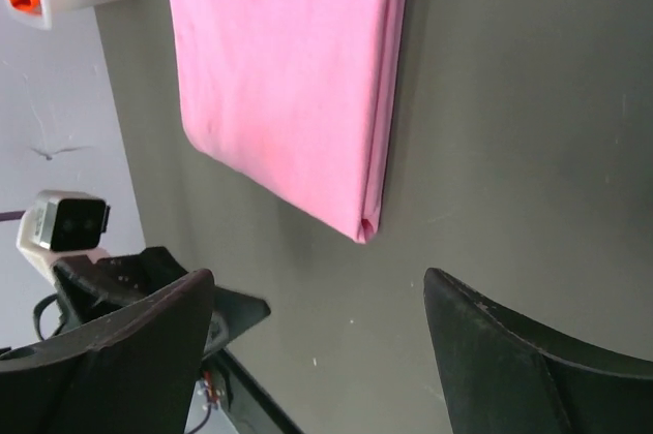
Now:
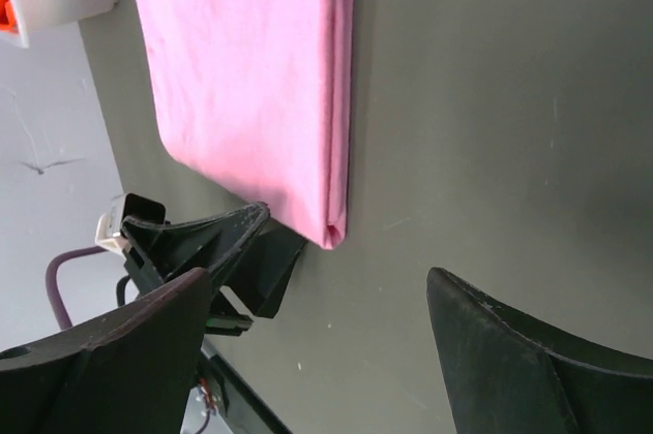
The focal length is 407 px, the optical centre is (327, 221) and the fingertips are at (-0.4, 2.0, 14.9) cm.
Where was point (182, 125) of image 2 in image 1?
[208, 114]
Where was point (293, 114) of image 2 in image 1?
[335, 104]
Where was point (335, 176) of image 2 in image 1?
[375, 169]
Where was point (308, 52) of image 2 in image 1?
[357, 41]
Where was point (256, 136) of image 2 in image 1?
[291, 127]
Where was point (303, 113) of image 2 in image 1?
[346, 103]
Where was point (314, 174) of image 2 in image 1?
[353, 166]
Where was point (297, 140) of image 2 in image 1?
[337, 130]
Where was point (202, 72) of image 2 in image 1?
[235, 60]
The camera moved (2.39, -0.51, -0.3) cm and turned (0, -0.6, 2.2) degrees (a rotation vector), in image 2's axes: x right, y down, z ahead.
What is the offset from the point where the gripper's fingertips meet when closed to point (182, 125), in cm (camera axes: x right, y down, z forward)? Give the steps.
In image 1: (208, 114)
Lens distortion: small
Corrected for the turn = (208, 114) rotated by (0, 0.6, -2.2) degrees = (209, 119)
Disparity in x = 209 - 182 = 27 px
Pixels from centre = 209 - 327 = -118 px
Depth = (focal length * move right - pixels from centre * move ahead) / disparity = (407 * 2.39 - (-118) * (-0.3)) / 27 = (972.73 - 35.4) / 27 = 937.33 / 27 = 34.7 cm
Right of the camera: about -12.5 cm
Down from the camera: about -8.3 cm
Offset = (right, down, depth) - fingertips = (-12.5, -8.3, 34.7) - (-0.4, 2.0, 14.9) = (-12.1, -10.3, 19.8) cm
Would the fingertips close on that exact spot? no
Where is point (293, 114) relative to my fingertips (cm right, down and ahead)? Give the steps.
In image 1: (335, 104)
Lens distortion: small
Corrected for the turn = (335, 104) rotated by (0, 0.6, -2.2) degrees = (335, 104)
Disparity in x = 335 - 293 = 42 px
Pixels from centre = 335 - 327 = 8 px
Depth = (focal length * move right - pixels from centre * move ahead) / disparity = (407 * 2.39 - 8 * (-0.3)) / 42 = (972.73 - (-2.4)) / 42 = 975.13 / 42 = 23.2 cm
Right of the camera = (x - centre x) * depth / focal length = (293 - 327) * 23.2 / 407 = -1.9 cm
Down from the camera = (y - centre y) * depth / focal length = (114 - 221) * 23.2 / 407 = -6.1 cm
Offset = (right, down, depth) - fingertips = (-1.9, -6.1, 23.2) - (-0.4, 2.0, 14.9) = (-1.5, -8.1, 8.3) cm
Would the fingertips close on that exact spot? no
